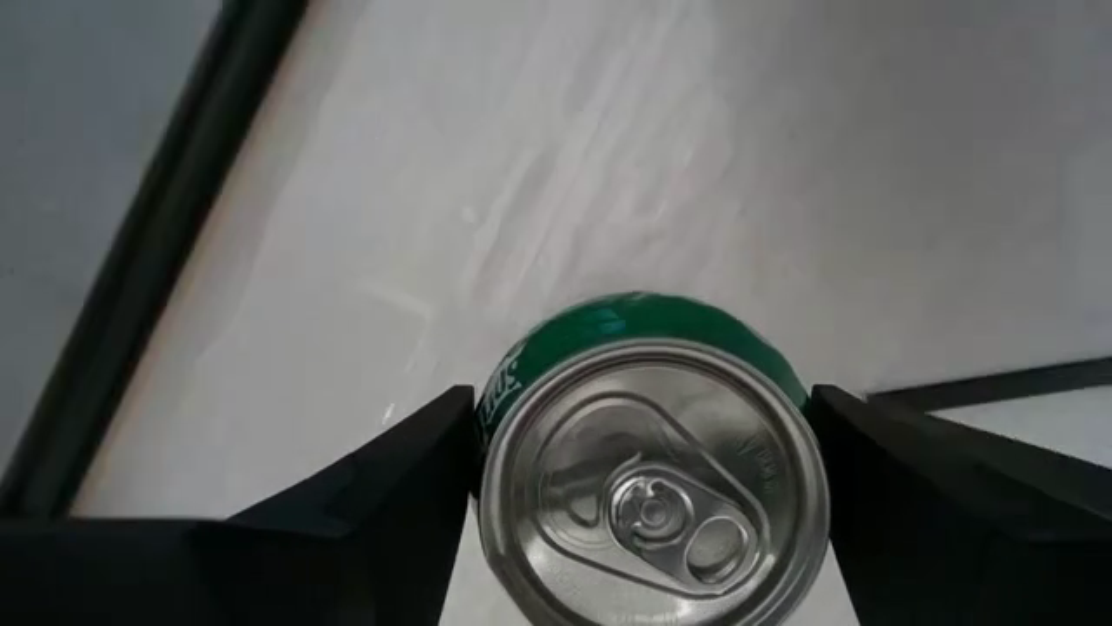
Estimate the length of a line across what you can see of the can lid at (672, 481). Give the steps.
True size ~ 5.2 cm
Opposite edges: (483, 481), (824, 481)
Size in pixels = 824 - 483 = 341 px
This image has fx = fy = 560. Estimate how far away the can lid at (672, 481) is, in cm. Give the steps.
Distance from the camera = focal length * true size / size in pixels = 560 * 5.2 / 341 = 8.5 cm
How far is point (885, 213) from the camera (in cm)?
22.8
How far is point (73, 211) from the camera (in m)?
0.250
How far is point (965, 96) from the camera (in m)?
0.225
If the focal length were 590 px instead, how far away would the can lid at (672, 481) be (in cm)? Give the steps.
Distance from the camera = focal length * true size / size in pixels = 590 * 5.2 / 341 = 9.0 cm
